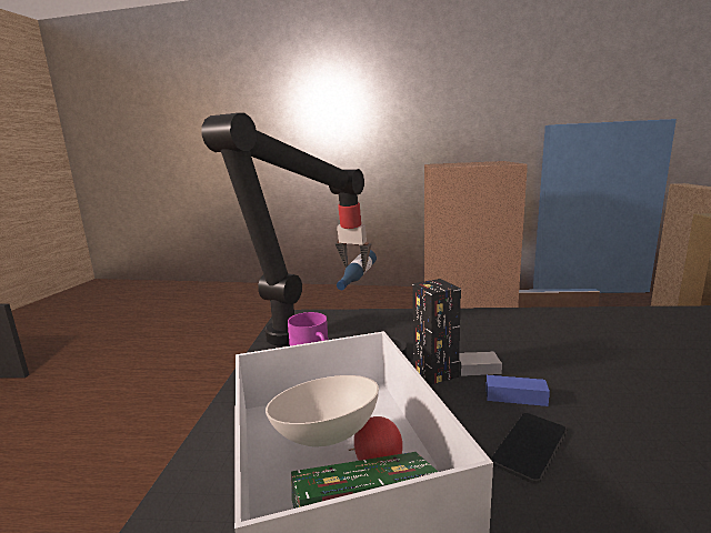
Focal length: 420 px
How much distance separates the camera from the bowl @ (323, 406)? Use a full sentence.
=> The picture puts the bowl @ (323, 406) at a depth of 28.4 inches.
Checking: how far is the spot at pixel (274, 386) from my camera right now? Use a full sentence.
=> The spot at pixel (274, 386) has a depth from the camera of 32.9 inches.
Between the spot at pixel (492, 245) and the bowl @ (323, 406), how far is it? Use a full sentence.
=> A straight line from the bowl @ (323, 406) to the spot at pixel (492, 245) would be 64.9 inches long.
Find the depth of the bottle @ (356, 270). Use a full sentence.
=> In this image, the depth of the bottle @ (356, 270) is roughly 55.4 inches.
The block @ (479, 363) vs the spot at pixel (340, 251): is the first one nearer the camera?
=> Yes.
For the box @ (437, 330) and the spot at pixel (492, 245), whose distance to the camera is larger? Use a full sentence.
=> Of the box @ (437, 330) and the spot at pixel (492, 245), the one sitting further away is the spot at pixel (492, 245).
